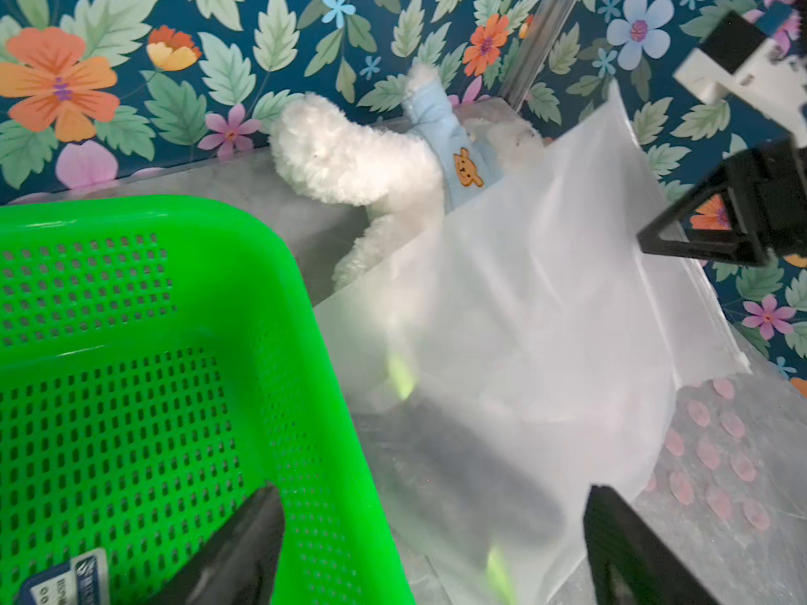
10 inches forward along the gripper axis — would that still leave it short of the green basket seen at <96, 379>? no
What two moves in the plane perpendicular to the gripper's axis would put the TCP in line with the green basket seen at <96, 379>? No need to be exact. 9 inches left / 4 inches down
